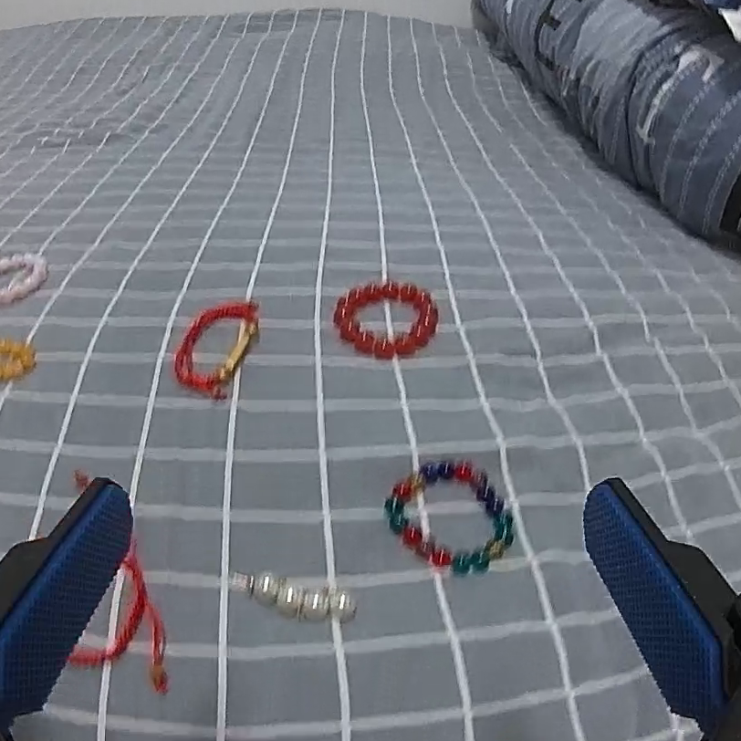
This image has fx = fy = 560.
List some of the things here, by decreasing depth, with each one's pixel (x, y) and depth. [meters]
- red bead bracelet: [347, 309], 0.388 m
- red string bracelet: [214, 384], 0.323 m
- multicolored bead bracelet: [413, 537], 0.261 m
- red string bracelet: [141, 608], 0.213 m

